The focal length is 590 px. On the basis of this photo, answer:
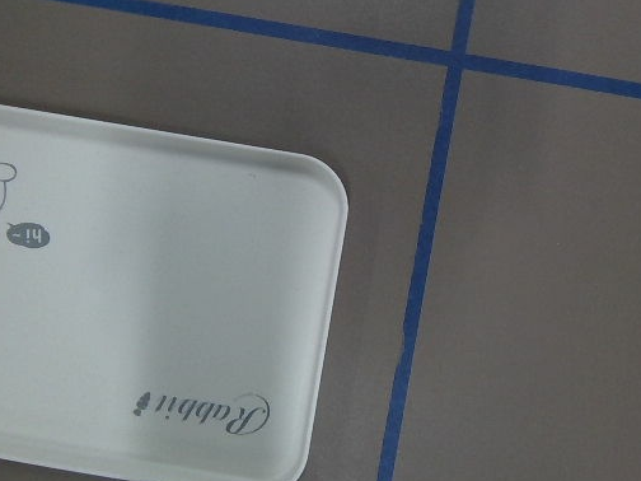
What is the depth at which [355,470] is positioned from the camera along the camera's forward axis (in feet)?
1.27

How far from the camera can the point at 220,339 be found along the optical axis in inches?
15.36

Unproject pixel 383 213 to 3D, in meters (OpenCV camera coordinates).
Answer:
(0.042, -0.018, 0.385)

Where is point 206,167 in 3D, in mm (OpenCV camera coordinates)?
(-74, -48, 389)

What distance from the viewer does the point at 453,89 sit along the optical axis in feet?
1.25

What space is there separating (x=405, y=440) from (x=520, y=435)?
0.251ft

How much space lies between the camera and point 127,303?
393 mm

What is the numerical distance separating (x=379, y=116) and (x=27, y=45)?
23.7cm

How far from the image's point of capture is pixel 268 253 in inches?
15.26

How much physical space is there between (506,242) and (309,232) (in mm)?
130

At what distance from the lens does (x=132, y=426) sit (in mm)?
394

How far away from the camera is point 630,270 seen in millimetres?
376

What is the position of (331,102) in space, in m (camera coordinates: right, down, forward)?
(0.007, -0.091, 0.386)

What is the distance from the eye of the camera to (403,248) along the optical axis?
0.38m

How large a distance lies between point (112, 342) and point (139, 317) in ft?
0.08

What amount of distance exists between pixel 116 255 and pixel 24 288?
0.06 m

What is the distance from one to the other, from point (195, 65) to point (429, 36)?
0.15 m

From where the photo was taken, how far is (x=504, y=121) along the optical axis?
1.246 feet
